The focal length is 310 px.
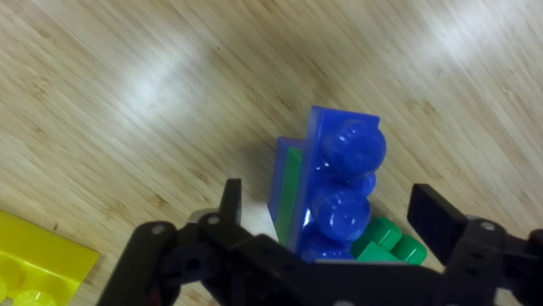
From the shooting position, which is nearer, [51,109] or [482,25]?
[51,109]

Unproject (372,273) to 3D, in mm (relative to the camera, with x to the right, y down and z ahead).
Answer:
(30, 35, 92)

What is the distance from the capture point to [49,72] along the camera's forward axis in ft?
0.702

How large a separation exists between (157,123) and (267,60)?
9.4 cm

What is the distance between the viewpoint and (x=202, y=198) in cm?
25.1

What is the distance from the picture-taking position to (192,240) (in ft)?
0.365

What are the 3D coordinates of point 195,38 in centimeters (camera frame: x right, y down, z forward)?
(-5.3, -8.2, 22.0)

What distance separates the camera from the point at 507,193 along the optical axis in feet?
0.935

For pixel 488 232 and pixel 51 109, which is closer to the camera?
pixel 488 232

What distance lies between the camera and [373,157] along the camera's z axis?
13.5 centimetres

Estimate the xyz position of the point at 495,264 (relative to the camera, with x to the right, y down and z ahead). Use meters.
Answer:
(0.063, 0.031, 0.088)

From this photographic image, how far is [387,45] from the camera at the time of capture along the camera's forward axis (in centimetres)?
23.8

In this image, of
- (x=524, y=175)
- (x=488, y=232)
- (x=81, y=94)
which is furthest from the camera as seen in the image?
(x=524, y=175)

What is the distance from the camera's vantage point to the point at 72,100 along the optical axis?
0.221 meters

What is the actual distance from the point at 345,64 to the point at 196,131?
0.125 metres

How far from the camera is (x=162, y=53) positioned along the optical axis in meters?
0.220

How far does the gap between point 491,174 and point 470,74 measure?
0.093 meters

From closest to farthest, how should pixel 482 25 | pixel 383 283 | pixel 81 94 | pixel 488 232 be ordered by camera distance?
pixel 383 283, pixel 488 232, pixel 81 94, pixel 482 25

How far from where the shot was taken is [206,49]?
22.3 centimetres

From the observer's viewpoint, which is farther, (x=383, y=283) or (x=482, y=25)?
(x=482, y=25)

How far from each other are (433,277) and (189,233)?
0.265 feet

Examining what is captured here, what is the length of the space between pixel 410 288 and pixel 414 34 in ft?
0.696

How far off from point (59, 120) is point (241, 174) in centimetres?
13.6
